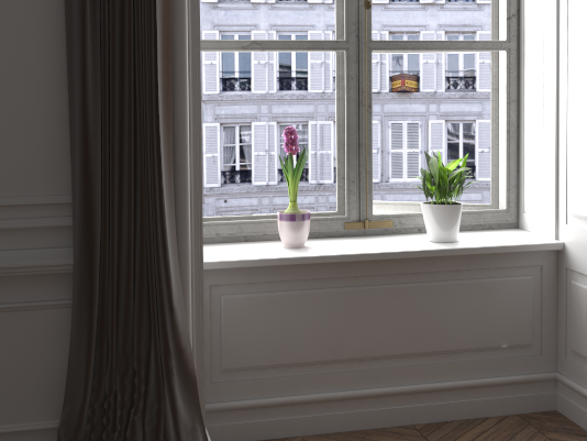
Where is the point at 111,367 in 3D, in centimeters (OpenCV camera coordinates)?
(-57, 45, 311)

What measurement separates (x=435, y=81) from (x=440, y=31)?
0.37m

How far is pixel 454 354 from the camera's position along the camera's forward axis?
3888mm

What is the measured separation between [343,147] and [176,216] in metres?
1.17

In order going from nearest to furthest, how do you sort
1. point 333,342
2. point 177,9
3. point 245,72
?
point 177,9 < point 333,342 < point 245,72

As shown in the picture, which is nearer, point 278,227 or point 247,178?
point 278,227

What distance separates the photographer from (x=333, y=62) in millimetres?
6859

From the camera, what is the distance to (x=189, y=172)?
316 cm

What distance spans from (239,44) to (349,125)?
1.85 feet

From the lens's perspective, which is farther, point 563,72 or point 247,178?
point 247,178

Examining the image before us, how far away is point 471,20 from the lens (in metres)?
6.88

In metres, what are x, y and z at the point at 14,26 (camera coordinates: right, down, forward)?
(-0.87, -0.60, 3.01)

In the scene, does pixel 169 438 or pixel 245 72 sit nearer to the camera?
pixel 169 438

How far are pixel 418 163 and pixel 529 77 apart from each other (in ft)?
9.79

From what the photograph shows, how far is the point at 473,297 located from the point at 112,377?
149cm

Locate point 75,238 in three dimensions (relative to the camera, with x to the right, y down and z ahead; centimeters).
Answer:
(-68, 5, 308)

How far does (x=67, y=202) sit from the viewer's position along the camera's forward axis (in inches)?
123

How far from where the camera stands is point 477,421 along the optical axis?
3887 mm

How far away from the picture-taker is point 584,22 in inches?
142

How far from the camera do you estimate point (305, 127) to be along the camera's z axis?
22.6ft

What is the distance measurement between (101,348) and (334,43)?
1577 millimetres

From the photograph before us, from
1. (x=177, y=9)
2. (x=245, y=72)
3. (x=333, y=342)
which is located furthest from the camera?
(x=245, y=72)

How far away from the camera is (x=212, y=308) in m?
3.64
